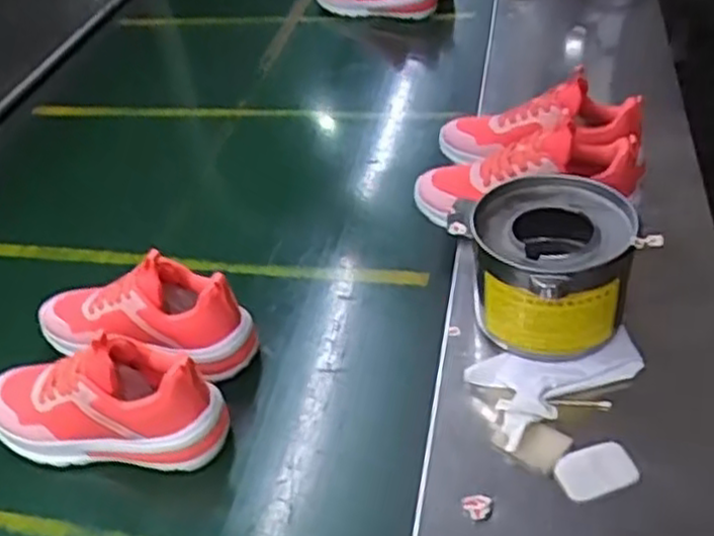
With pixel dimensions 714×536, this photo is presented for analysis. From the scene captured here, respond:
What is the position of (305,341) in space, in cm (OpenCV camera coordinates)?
(-5.3, 7.6, 78.1)

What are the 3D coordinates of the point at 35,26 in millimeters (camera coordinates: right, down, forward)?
(-626, -470, 1468)

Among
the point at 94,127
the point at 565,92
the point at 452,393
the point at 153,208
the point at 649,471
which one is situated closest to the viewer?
the point at 649,471

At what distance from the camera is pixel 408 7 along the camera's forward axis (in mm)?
1333

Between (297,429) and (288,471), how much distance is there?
45 mm

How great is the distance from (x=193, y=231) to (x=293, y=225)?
0.20 meters

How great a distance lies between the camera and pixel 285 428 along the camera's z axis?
69.8cm

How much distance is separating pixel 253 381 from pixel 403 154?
42.6 cm

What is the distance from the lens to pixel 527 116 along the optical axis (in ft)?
2.80

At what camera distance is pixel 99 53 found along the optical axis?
137.1 cm

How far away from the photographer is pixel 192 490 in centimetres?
69.5

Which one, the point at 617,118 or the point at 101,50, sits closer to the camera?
the point at 617,118

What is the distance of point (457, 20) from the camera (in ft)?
4.52

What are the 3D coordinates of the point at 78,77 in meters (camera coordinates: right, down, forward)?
(-0.497, -0.340, 1.344)

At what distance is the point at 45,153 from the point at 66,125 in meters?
0.07

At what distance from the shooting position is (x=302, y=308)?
32.29 inches

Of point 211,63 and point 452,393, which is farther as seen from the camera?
point 211,63

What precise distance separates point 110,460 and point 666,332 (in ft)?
1.70

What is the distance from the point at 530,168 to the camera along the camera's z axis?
2.532 ft

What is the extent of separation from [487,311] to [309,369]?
0.19 metres

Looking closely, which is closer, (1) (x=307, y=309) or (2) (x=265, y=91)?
(1) (x=307, y=309)

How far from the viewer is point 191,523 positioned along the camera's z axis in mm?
679

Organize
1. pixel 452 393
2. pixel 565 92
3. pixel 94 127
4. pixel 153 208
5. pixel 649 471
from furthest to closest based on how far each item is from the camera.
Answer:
pixel 153 208, pixel 94 127, pixel 565 92, pixel 452 393, pixel 649 471
